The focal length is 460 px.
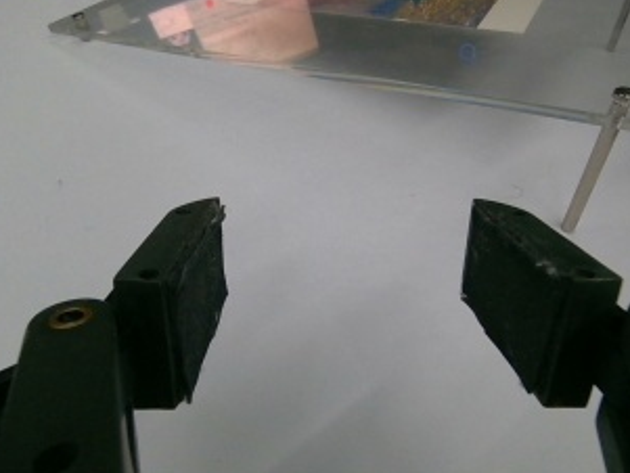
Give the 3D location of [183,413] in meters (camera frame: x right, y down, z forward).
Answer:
(-0.042, 0.056, 0.144)

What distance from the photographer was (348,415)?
0.15m

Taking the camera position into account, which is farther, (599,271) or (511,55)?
(511,55)

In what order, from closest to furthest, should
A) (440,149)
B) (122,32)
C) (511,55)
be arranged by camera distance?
1. (511,55)
2. (440,149)
3. (122,32)

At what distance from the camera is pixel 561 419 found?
0.15m

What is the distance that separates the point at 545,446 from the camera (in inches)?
5.73

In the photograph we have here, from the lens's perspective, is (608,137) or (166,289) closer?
(166,289)

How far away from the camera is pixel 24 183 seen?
206 mm

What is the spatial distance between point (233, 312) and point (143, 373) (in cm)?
9.5

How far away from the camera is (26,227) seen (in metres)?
0.19

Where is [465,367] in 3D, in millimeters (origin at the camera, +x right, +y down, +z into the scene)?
(54, 47, 162)

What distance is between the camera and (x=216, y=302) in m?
0.10

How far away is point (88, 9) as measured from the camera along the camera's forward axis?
1.045 ft

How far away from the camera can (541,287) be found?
0.248ft

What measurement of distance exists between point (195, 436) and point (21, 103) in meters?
0.21

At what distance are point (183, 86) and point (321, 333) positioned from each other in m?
0.18

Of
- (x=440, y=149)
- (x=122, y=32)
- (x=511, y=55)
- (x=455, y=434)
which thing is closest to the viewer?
(x=455, y=434)

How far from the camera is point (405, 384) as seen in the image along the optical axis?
0.512 feet

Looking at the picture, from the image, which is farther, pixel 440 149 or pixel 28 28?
pixel 28 28

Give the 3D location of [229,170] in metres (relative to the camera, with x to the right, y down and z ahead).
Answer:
(-0.042, -0.032, 0.222)

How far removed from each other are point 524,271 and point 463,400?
90mm

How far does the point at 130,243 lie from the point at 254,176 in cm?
6.6

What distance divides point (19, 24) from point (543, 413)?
37.3cm
